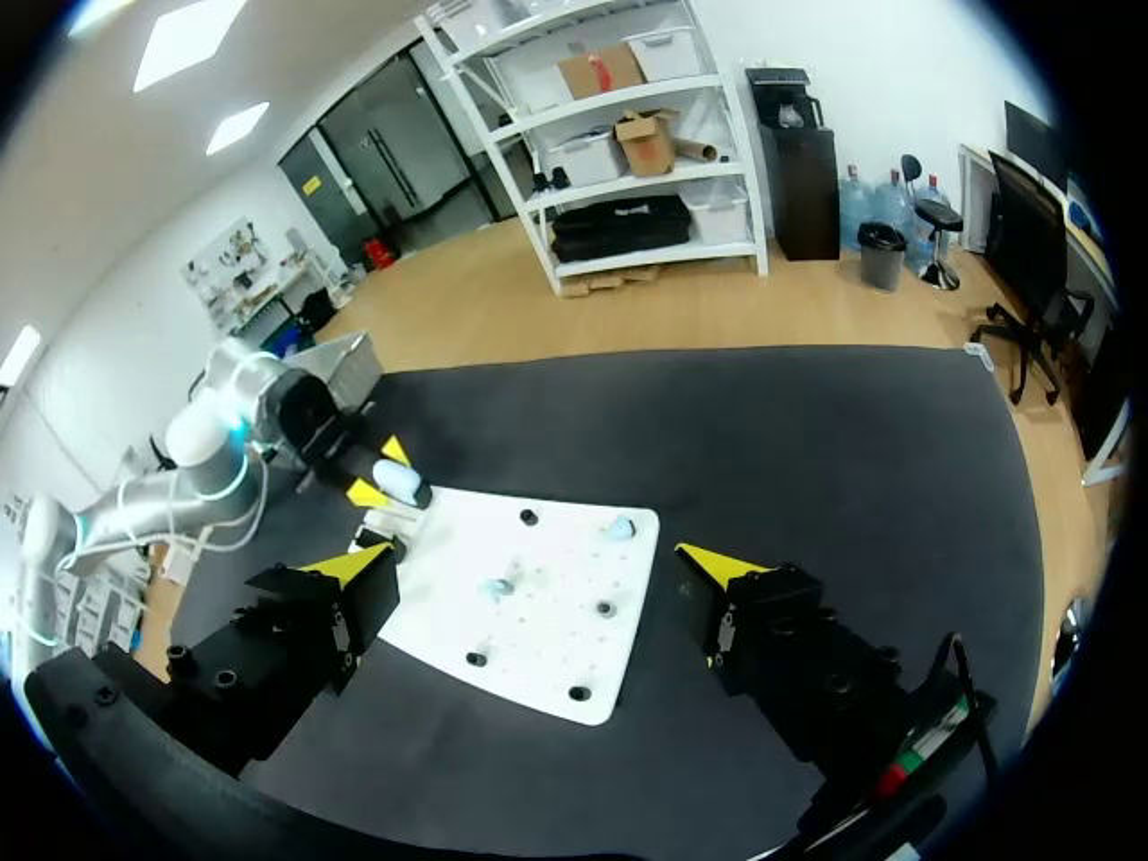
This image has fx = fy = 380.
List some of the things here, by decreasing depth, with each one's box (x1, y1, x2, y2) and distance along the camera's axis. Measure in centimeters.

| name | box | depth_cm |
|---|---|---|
| black case | [552, 196, 691, 262] | 178.0 |
| white metal shelf | [556, 239, 757, 278] | 164.9 |
| white metal shelf | [526, 160, 744, 212] | 131.5 |
| cardboard box | [615, 109, 676, 178] | 123.2 |
| white board | [380, 488, 660, 726] | 25.4 |

